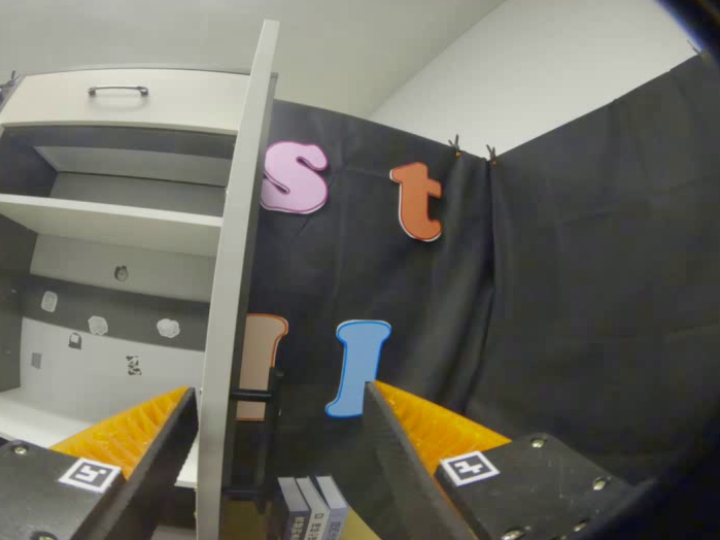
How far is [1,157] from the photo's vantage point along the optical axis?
28.5cm

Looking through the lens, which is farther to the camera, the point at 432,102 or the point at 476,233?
the point at 432,102

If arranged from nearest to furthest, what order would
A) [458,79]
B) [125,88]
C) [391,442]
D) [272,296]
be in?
1. [391,442]
2. [125,88]
3. [272,296]
4. [458,79]

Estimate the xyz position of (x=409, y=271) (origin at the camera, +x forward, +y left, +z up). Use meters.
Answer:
(0.928, -0.141, -0.006)

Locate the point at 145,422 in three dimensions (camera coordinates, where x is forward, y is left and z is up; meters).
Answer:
(0.098, 0.079, -0.071)

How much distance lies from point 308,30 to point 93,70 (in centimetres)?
145.4

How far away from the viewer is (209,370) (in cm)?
15.6

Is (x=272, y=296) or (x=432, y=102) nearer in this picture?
(x=272, y=296)

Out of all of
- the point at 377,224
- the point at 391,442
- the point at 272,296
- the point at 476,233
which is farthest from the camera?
the point at 476,233

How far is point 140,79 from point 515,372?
1.190 m

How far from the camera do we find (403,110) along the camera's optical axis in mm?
1804

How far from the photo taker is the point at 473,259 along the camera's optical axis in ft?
3.306

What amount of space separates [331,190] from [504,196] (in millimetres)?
612

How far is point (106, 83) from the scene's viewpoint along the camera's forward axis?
34.7 centimetres

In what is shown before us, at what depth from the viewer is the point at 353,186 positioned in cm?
87.9

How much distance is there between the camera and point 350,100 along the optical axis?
2001 millimetres

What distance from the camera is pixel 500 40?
114.7cm

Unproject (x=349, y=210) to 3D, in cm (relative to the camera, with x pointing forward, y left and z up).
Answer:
(86.4, 2.4, 17.7)

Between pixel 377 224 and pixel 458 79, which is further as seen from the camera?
pixel 458 79

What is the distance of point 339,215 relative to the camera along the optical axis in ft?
2.787

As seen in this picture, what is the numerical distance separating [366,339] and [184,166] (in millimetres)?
645

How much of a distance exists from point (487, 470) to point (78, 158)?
0.780 meters

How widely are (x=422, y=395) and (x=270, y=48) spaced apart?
985 millimetres
